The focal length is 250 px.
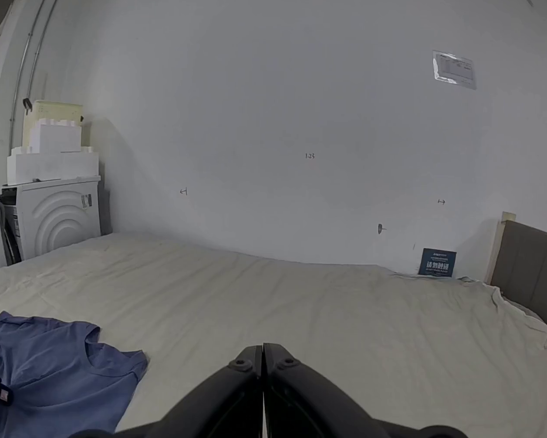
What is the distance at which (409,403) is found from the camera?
1.035 feet

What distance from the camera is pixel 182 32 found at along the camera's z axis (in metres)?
1.12

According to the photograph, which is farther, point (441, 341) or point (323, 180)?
point (323, 180)

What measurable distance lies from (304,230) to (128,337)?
2.783ft

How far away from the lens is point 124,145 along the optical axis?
4.385ft

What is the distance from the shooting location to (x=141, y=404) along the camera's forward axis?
29.0 centimetres

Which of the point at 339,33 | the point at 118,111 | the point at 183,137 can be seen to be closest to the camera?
the point at 339,33

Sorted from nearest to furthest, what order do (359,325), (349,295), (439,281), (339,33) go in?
1. (359,325)
2. (349,295)
3. (439,281)
4. (339,33)

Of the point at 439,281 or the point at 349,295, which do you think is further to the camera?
the point at 439,281

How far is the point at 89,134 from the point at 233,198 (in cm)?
127.6

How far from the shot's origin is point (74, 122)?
3.584 feet

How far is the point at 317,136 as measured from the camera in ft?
3.44

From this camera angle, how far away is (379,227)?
1.04 m

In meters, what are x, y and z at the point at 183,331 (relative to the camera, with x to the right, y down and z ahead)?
(-0.209, 0.257, 0.505)

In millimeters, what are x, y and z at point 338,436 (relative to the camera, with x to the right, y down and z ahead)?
(17, 54, 44)

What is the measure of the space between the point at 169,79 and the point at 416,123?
1287 mm

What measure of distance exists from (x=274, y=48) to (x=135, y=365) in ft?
4.32

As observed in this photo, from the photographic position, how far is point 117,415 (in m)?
0.25

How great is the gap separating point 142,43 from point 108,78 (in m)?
0.35

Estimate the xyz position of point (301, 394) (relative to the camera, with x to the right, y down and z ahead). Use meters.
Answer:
(0.009, 0.055, 0.064)

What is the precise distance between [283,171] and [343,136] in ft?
1.02

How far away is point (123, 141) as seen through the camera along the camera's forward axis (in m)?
1.33
